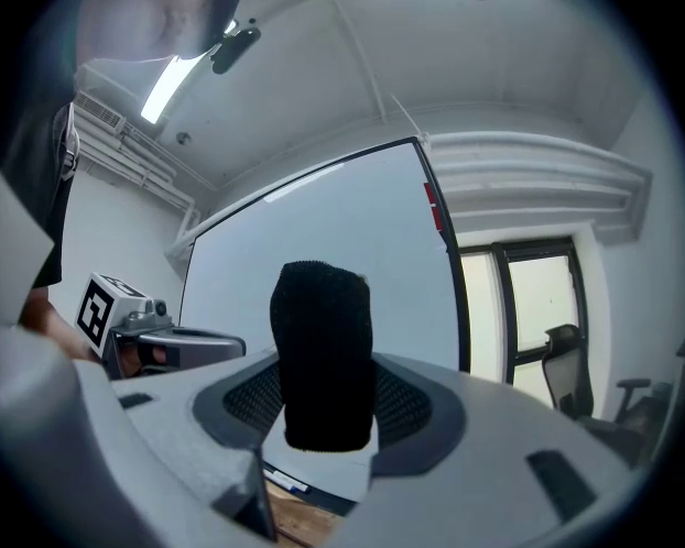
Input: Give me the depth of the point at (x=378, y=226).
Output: 14.4 in
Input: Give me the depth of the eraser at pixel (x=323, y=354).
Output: 3.3 in
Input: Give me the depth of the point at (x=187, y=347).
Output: 4.3 in
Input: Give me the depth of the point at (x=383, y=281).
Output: 13.0 in
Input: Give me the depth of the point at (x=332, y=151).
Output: 58.9 in
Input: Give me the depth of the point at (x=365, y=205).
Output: 15.5 in
